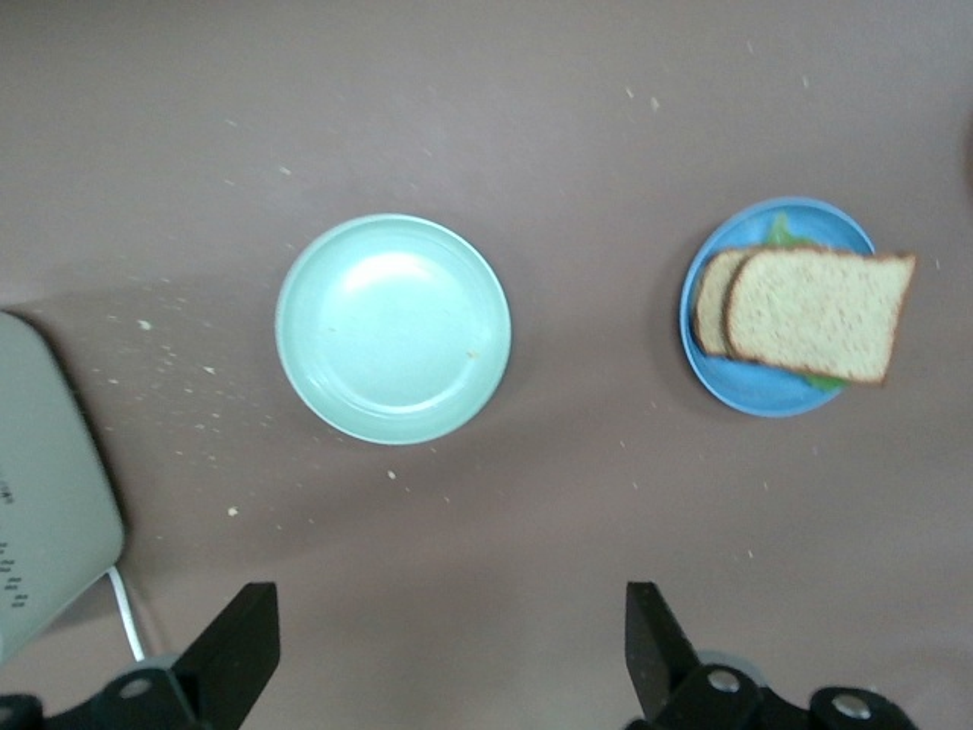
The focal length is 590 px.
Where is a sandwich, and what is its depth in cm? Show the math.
Location: (815, 314)
Endpoints: (791, 370), (811, 246)
Size in pixels = sqrt((811 - 791)^2 + (370 - 246)^2) = 126 px
Actual size ≈ 10.7 cm
Depth = focal length * actual size / size in pixels = 590 * 10.7 / 126 = 50.1 cm
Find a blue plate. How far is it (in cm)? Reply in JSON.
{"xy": [760, 397], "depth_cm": 56.1}
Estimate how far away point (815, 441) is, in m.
0.590
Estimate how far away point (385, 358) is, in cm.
52.8
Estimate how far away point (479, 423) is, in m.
0.553
